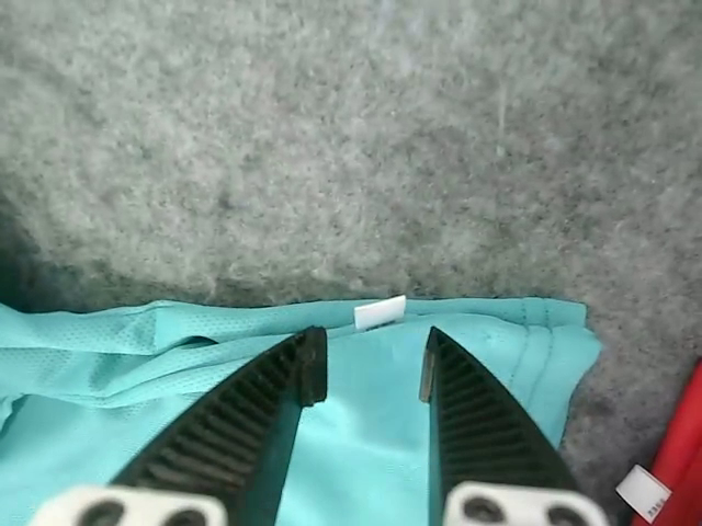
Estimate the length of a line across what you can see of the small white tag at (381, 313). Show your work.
Real size: about 1.6 cm
Edges: (354, 320), (405, 307)
Size in pixels = sqrt((405 - 354)^2 + (320 - 307)^2) = 53 px
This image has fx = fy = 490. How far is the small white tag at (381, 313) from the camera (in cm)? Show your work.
Depth = focal length * real size / size in pixels = 490 * 1.6 / 53 = 14.8 cm
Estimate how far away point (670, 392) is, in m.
0.17
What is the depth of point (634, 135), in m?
0.13
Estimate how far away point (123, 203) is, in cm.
14.1
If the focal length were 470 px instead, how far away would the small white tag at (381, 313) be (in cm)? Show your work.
Depth = focal length * real size / size in pixels = 470 * 1.6 / 53 = 14.2 cm
